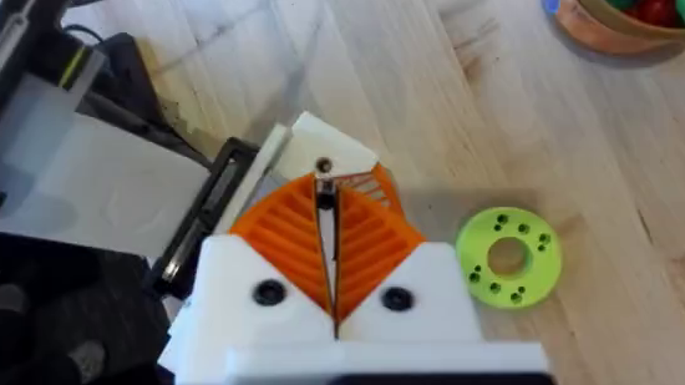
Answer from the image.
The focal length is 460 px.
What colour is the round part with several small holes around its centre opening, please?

Bright lime green.

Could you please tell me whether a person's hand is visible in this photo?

No, none is visible.

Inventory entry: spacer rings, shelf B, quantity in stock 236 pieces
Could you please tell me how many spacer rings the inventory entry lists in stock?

236 pieces.

How far is the point at (74, 173) from me, looking through this camera? No need to be exact. Tell me briefly.

189 millimetres from the camera.

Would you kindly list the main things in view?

In view are a gripper with orange ribbed fingers, a green ring-shaped part with holes, part of a bowl holding round colourful items, and some black and white equipment on a wooden surface.

For this image, determine the depth of the point at (203, 224). No need to be exact. Answer in a sentence.

Its depth is about 252 millimetres.

Need to know the nearer one: the point at (254, 338) or the point at (477, 33). Answer in a sentence.

That would be the point at (254, 338).

